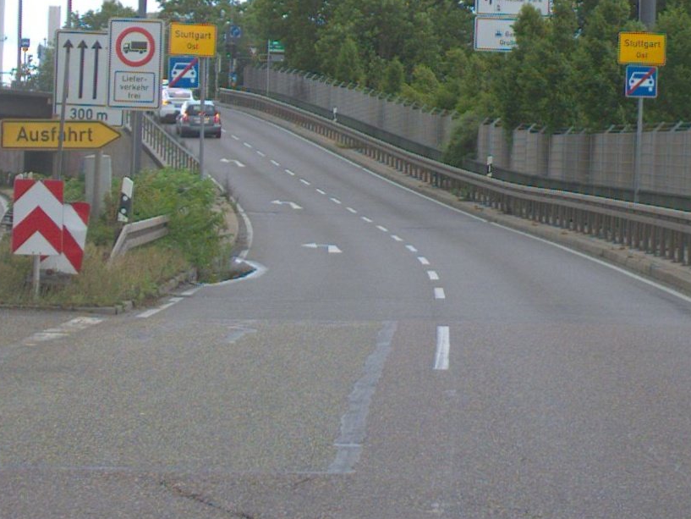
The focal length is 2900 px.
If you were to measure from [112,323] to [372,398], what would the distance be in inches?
337

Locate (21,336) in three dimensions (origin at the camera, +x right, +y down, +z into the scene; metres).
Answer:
(-2.80, 0.66, 25.09)

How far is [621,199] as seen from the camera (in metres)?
63.8

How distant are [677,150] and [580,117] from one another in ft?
56.8

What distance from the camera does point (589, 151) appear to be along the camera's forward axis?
71753mm

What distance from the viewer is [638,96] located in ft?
216

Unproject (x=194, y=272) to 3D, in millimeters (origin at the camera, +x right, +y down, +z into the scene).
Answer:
(-1889, 160, 36442)

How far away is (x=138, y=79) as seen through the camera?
4817 cm

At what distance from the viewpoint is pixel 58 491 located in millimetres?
13220

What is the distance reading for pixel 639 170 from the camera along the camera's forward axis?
207ft

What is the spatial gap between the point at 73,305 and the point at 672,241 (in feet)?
76.3

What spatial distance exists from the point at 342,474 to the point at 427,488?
0.84m

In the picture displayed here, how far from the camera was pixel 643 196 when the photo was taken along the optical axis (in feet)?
197

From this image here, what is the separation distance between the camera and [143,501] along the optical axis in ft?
42.2

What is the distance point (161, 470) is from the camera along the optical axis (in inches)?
558

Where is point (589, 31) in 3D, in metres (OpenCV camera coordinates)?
(6.28, -5.81, 74.51)

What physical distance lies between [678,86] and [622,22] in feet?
36.4

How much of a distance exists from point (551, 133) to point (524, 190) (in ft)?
9.95
